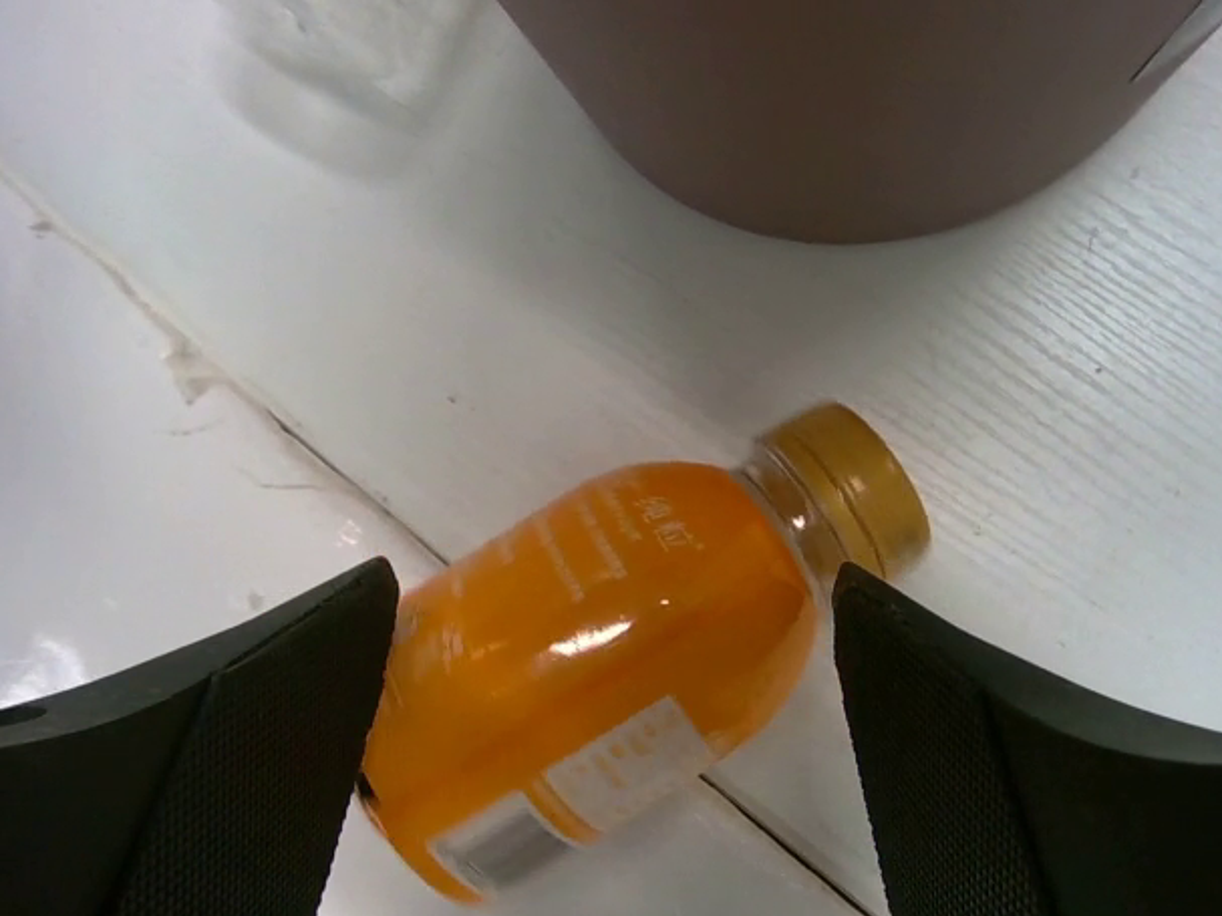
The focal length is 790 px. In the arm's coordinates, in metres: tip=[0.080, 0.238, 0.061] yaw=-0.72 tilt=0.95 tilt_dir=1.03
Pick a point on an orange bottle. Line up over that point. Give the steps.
Orange bottle: pixel (606, 645)
Going straight down, the gripper lands at: (611, 582)
Offset right in the image ≈ 0.006 m
Offset up in the image ≈ -0.008 m
Image right, in the arm's axes = (cos(yaw), sin(yaw)) = (cos(-0.72), sin(-0.72)) = (0.752, -0.659)
Image up, in the arm's axes = (-sin(yaw), cos(yaw)) = (0.659, 0.752)
Move = offset right * image right + offset up * image up = 0.006 * (0.752, -0.659) + (-0.008) * (0.659, 0.752) = (-0.001, -0.010) m
New position = tip + move = (0.080, 0.238) + (-0.001, -0.010) = (0.079, 0.228) m
Length of the move = sqrt((-0.001)^2 + (-0.010)^2) = 0.010 m
Already lined up (within 0.02 m)? 0.010 < 0.02, so yes
